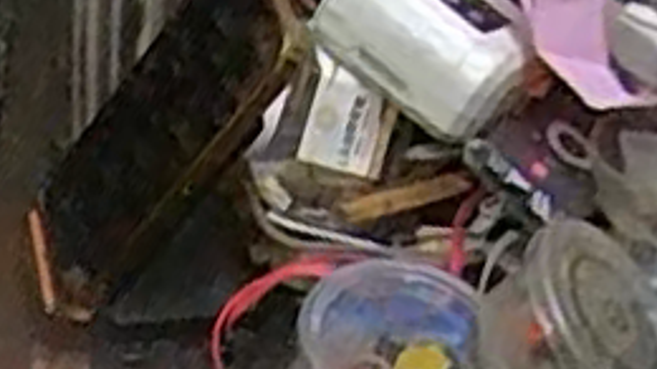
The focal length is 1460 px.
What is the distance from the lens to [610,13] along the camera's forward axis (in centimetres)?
65.8

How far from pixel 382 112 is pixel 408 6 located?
0.150 ft

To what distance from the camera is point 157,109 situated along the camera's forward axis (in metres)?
0.691

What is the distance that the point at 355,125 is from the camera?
24.51 inches

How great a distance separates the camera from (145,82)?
2.259ft

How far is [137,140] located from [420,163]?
0.159 metres

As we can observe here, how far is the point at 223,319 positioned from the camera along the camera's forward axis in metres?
0.607

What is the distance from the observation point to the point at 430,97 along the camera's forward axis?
600 millimetres

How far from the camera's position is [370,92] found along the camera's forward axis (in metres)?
0.616

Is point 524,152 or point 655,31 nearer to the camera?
point 524,152

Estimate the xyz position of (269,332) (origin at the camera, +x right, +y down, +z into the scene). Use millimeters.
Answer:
(-25, 63, 617)

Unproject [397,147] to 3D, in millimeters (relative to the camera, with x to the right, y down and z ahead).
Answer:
(29, -15, 625)

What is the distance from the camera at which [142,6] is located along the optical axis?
64.7cm

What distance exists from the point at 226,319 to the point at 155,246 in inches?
5.53

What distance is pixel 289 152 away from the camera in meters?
0.630

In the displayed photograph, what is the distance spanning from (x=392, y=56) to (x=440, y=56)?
19mm

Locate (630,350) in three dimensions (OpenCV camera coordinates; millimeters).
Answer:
(109, 60, 539)

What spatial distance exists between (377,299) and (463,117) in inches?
3.18

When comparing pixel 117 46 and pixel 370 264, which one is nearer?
pixel 370 264

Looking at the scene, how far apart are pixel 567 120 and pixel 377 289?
3.97 inches
